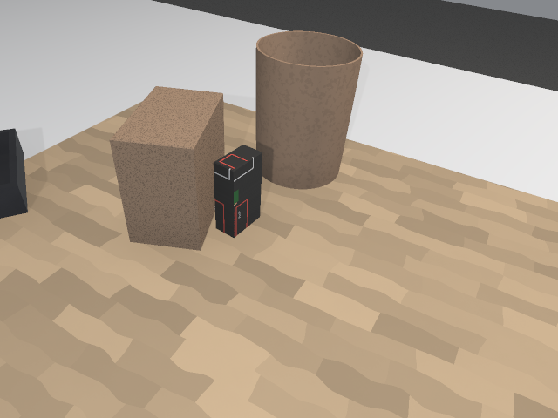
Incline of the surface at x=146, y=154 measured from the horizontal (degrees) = 90 deg
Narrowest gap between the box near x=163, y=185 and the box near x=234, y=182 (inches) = 0.2 inches
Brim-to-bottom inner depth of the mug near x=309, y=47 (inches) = 4.4 inches
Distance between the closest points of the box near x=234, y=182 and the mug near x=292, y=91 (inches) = 1.8 inches
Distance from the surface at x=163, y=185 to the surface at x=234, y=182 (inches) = 2.0 inches
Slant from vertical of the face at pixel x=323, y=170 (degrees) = 2 deg
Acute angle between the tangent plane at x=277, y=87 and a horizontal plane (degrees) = 89 deg
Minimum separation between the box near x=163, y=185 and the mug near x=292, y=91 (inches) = 1.4 inches
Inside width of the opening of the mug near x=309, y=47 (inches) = 3.4 inches
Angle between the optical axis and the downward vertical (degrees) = 52 deg
